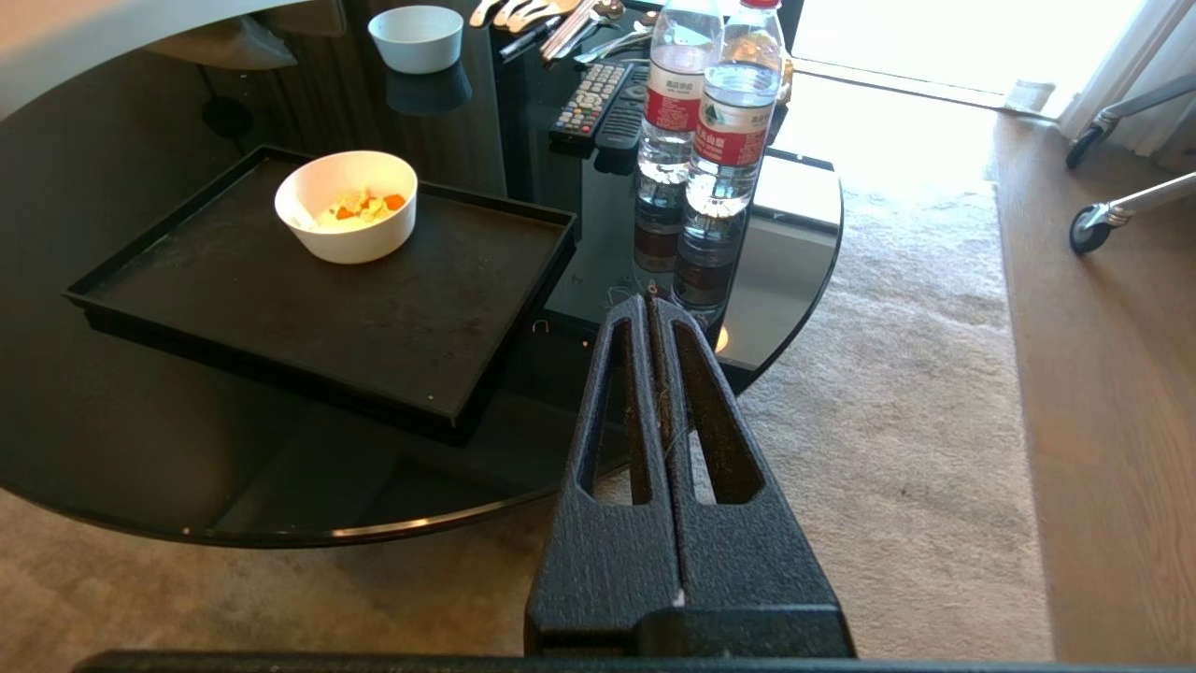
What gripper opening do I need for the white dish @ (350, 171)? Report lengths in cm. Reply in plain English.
I'd say 11.9 cm.
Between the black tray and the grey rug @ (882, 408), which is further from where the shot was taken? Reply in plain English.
The grey rug is further.
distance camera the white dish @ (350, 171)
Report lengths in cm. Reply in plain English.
It's about 56.9 cm away.
